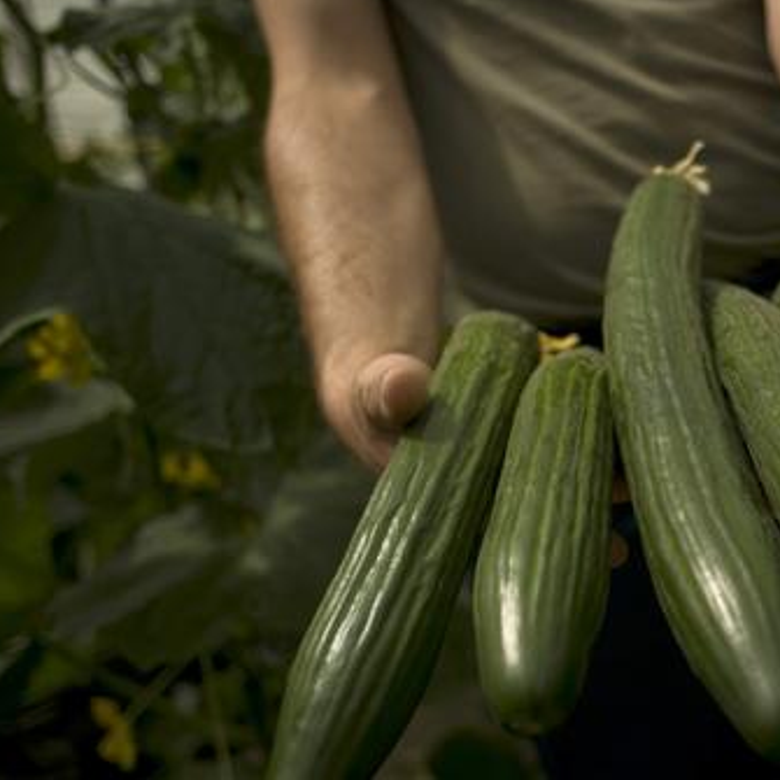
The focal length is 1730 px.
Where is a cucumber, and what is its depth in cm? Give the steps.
Position in the image: (706, 485)
Endpoints: (636, 187), (776, 760)
Span in the image = sqrt((776 - 636)^2 + (760 - 187)^2) = 590 px
True span: about 24.8 cm
Distance = focal length * true span / span in the image = 1730 * 24.8 / 590 = 72.7 cm
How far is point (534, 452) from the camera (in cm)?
77.8
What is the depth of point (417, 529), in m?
0.761
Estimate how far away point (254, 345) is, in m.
1.049
